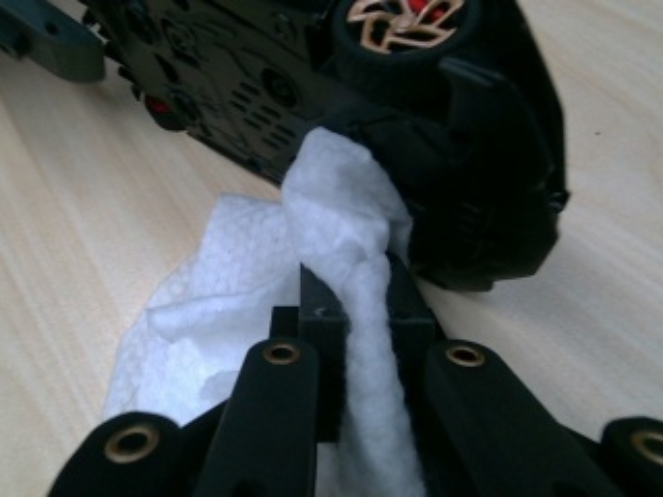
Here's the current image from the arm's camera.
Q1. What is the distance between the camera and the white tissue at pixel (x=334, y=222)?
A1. 3.0 in

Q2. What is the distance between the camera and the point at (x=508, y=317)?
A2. 4.3 in

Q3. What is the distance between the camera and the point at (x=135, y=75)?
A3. 5.1 in

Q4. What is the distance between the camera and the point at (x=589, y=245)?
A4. 4.6 in

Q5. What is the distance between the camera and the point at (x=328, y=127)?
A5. 3.1 in

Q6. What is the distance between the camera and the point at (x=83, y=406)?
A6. 4.3 in

